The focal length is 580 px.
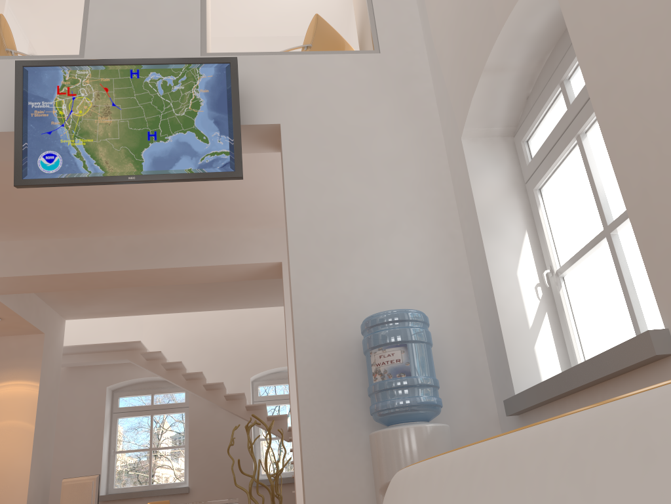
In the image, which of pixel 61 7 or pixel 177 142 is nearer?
pixel 177 142

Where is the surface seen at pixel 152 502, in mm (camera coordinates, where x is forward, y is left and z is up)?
(8368, 2637, -3600)

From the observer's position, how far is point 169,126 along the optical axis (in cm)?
372

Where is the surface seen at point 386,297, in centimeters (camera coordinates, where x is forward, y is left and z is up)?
(353, -31, -28)

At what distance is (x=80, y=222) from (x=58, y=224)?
0.22 meters

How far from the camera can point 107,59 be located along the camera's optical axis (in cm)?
373

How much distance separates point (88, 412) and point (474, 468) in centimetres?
960

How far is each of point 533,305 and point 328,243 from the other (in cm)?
126

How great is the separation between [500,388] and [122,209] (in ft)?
13.2

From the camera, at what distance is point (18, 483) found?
275 inches

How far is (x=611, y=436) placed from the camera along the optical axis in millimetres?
479

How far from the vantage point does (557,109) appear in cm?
358

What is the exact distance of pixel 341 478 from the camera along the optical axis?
10.2 feet

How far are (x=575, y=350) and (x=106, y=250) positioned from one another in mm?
4799

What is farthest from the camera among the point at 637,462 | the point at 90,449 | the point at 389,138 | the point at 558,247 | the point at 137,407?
the point at 137,407

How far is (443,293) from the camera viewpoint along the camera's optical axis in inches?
141

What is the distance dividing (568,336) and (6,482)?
22.5 feet

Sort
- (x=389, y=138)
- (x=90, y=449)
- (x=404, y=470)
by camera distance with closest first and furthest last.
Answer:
(x=404, y=470), (x=389, y=138), (x=90, y=449)

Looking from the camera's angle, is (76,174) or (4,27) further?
(4,27)

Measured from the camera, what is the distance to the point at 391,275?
3587mm

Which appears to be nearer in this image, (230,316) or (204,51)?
(204,51)

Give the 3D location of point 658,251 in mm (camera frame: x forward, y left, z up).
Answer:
(1855, -1032, 1)

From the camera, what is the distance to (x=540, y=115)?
332cm
